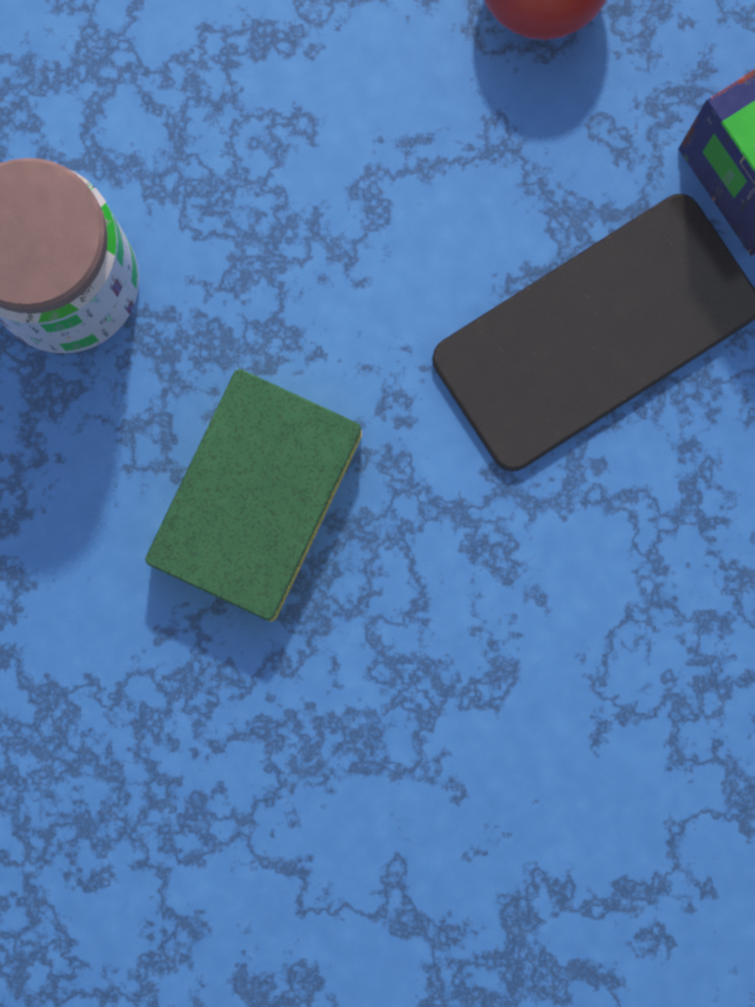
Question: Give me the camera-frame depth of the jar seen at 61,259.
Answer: 827 mm.

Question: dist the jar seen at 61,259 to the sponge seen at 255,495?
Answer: 154 mm.

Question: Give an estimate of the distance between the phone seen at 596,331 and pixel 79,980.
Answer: 419 mm.

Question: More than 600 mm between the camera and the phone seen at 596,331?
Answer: Yep.

